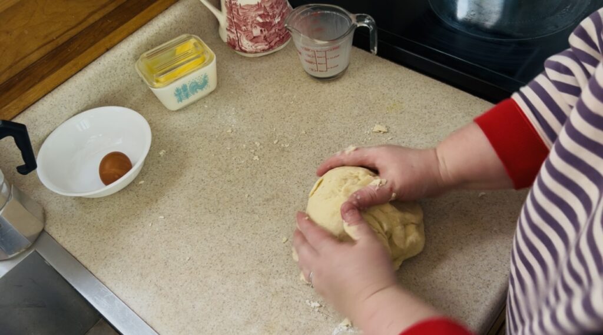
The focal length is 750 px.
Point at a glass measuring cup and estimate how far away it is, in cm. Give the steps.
Pixel: (327, 37)
Edge pixels: (292, 35), (376, 39)
Size in the image = √((376 − 292)² + (39 − 35)²) = 84 px
Real size ≈ 12.5 cm
Distance = focal length × real size / size in the image = 750 × 12.5 / 84 = 111.6 cm
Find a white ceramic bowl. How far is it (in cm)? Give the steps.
Pixel: (89, 149)
Edge pixels: (40, 178), (147, 123)
Size in the image = √((147 − 40)² + (178 − 123)²) = 120 px
Real size ≈ 17.2 cm
Distance = focal length × real size / size in the image = 750 × 17.2 / 120 = 107.5 cm
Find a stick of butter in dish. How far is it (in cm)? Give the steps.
Pixel: (179, 71)
Edge pixels: (139, 74), (215, 67)
Size in the image = √((215 − 139)² + (74 − 67)²) = 76 px
Real size ≈ 11.3 cm
Distance = focal length × real size / size in the image = 750 × 11.3 / 76 = 111.5 cm
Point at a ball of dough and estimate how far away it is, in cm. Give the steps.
Pixel: (378, 216)
Edge pixels: (314, 184), (424, 242)
Size in the image = √((424 − 314)² + (242 − 184)²) = 124 px
Real size ≈ 15.1 cm
Distance = focal length × real size / size in the image = 750 × 15.1 / 124 = 91.3 cm
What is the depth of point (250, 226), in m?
0.981
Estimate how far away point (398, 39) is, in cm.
112.2
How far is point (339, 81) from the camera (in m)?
1.136
